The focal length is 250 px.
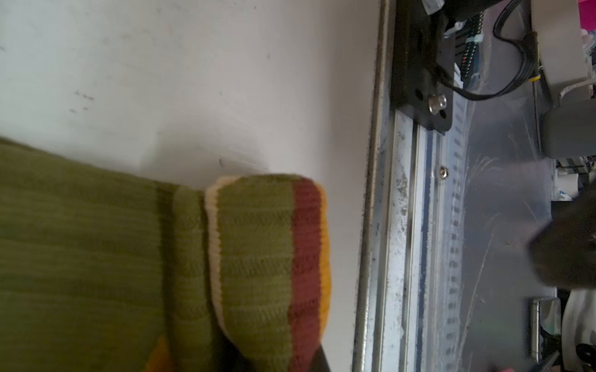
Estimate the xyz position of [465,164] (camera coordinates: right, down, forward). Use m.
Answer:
(0.153, -0.018, 0.241)

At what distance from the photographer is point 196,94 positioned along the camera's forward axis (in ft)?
0.30

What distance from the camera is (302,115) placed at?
12.5 centimetres

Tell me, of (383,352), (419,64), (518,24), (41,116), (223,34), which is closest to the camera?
(41,116)

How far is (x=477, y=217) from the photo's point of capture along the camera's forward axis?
25.4 centimetres

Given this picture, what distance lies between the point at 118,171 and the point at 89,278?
0.03 m

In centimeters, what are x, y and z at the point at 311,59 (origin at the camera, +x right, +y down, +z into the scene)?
(0.6, -5.9, 13.0)

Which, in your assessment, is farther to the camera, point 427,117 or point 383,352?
point 427,117

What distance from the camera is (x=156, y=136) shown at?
0.271 ft

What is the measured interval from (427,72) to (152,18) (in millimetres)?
175

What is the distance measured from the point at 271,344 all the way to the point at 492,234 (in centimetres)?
30.3

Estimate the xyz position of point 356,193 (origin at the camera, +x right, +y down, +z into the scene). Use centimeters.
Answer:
(3.3, 0.5, 14.9)

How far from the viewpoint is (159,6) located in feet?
0.28

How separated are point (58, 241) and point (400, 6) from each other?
8.56 inches

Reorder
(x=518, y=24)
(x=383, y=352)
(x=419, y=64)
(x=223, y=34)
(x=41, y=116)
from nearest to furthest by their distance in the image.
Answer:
(x=41, y=116) → (x=223, y=34) → (x=383, y=352) → (x=419, y=64) → (x=518, y=24)

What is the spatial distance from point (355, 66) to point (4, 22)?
0.476ft

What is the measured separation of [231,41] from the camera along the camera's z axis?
0.10 meters

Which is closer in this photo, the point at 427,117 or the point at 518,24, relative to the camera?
the point at 427,117

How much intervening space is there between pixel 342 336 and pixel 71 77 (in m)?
0.15

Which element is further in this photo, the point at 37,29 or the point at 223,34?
the point at 223,34

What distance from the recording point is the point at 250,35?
0.11m

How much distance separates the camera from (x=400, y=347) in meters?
0.17

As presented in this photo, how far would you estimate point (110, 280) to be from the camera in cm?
6.6
